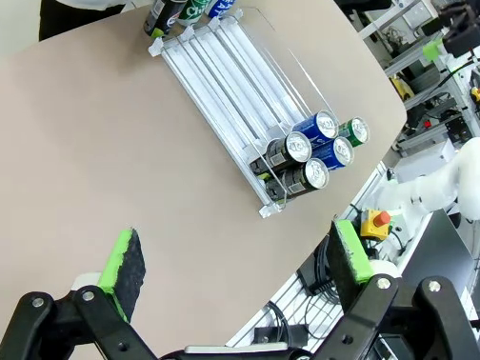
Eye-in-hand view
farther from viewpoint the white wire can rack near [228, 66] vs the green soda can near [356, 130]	the white wire can rack
